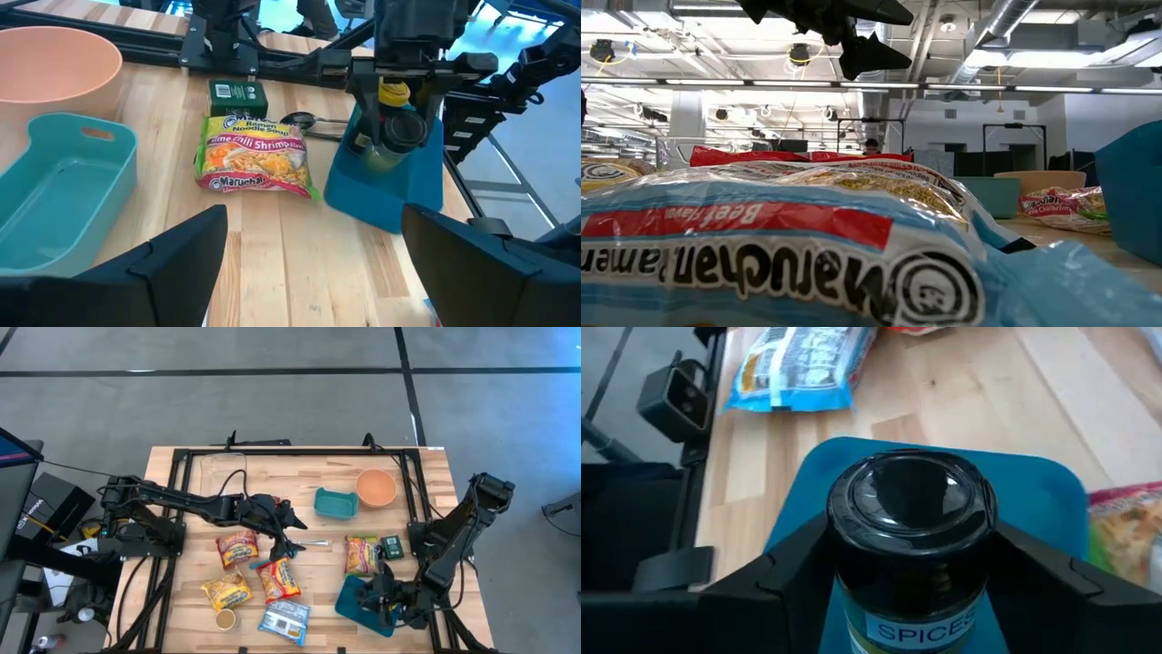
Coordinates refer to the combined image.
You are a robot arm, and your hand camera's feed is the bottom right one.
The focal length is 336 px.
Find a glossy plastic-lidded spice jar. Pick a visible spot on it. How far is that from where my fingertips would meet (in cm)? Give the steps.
Where the fingertips would meet: pixel (909, 527), depth ≈ 10.9 cm
Glossy plastic-lidded spice jar: pixel (907, 530), depth ≈ 7.7 cm
Forward = object depth − fingertip depth = 7.7 − 10.9 = -3.2 cm
Right of the fingertips ≈ -0.4 cm
Down from the fingertips ≈ -0.5 cm
Total distance = √(forward² + right² + down²) = √((-3.2)² + (-0.4)² + (-0.5)²) = 3.3 cm
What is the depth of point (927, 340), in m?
0.295
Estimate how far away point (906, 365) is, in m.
0.286
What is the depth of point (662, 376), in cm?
26.5
